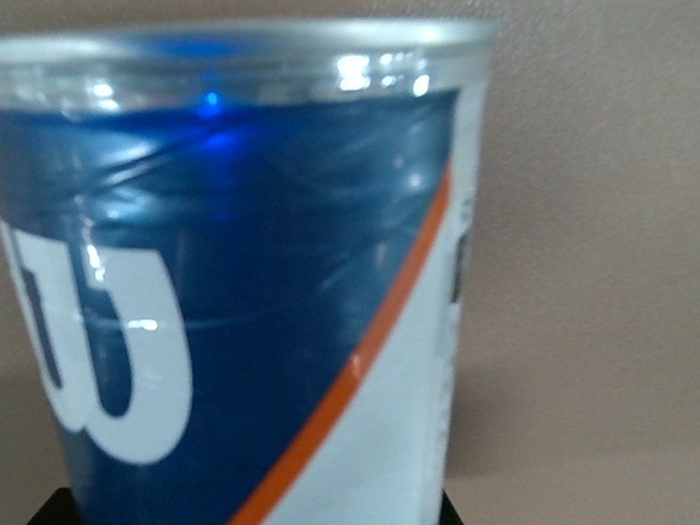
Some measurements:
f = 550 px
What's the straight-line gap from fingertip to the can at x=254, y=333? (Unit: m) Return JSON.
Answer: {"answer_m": 0.097}
